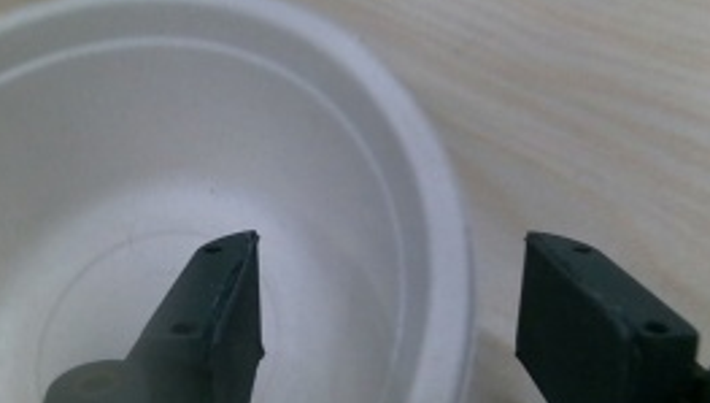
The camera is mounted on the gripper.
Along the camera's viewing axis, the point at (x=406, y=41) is 17.2cm out.
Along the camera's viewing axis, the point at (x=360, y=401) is 12.2cm out.
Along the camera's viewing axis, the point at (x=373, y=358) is 12.5cm out.
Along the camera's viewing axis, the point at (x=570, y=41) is 16.8cm out.
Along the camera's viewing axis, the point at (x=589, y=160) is 14.9cm out.
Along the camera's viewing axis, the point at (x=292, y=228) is 14.3cm out.
